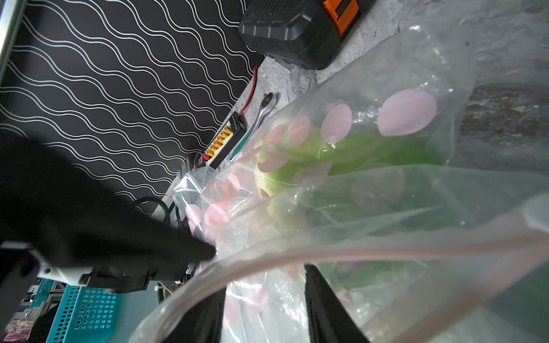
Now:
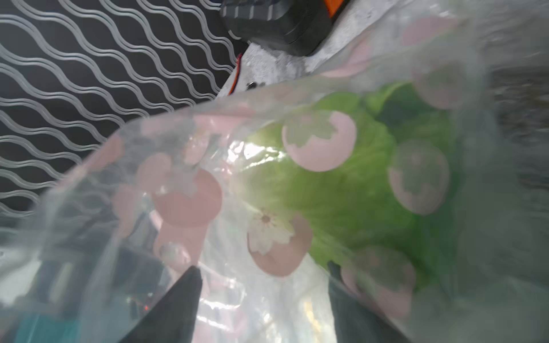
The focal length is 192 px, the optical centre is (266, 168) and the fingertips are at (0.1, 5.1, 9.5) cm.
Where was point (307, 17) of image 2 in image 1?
[319, 38]
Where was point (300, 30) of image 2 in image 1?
[313, 49]
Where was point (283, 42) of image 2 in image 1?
[297, 58]
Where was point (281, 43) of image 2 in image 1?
[295, 59]
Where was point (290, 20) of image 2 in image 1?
[304, 40]
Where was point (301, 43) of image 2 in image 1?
[313, 59]
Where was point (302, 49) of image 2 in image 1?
[314, 64]
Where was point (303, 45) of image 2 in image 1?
[316, 61]
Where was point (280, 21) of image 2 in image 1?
[295, 42]
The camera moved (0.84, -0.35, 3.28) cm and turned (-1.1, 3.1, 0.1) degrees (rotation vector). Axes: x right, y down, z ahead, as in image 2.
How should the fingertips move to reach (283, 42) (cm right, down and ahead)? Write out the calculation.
In image 1: (297, 58)
Lens distortion: small
Without the rotation = (297, 58) rotated by (1.1, -3.1, -0.1) degrees = (287, 54)
Shift in y = 54 - 42 = 12 px
Pixels from centre = 54 - 168 = -114 px
Depth = (focal length × move down - pixels from centre × move ahead) / shift = (192 × (-0.35) - (-114) × 3.28) / 12 = (-67.2 - (-373.92)) / 12 = 306.72 / 12 = 25.6 cm
Right of the camera ≈ 2.3 cm
Down from the camera ≈ -15.6 cm
From the fingertips = (right, down, depth) - fingertips = (2.3, -15.6, 25.6) - (0.1, 5.1, 9.5) = (2.2, -20.7, 16.1) cm
Between the fingers? no
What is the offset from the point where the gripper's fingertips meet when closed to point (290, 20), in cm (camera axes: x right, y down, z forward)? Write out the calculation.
In image 1: (304, 40)
Lens distortion: small
Without the rotation = (304, 40) rotated by (1.1, -3.1, -0.1) degrees = (294, 36)
Shift in y = 36 - 20 = 16 px
Pixels from centre = 36 - 168 = -132 px
Depth = (focal length × move down - pixels from centre × move ahead) / shift = (192 × (-0.35) - (-132) × 3.28) / 16 = (-67.2 - (-432.96)) / 16 = 365.76 / 16 = 22.9 cm
Right of the camera ≈ 2.9 cm
Down from the camera ≈ -16.4 cm
From the fingertips = (right, down, depth) - fingertips = (2.9, -16.4, 22.9) - (0.1, 5.1, 9.5) = (2.8, -21.5, 13.4) cm
Between the fingers? no
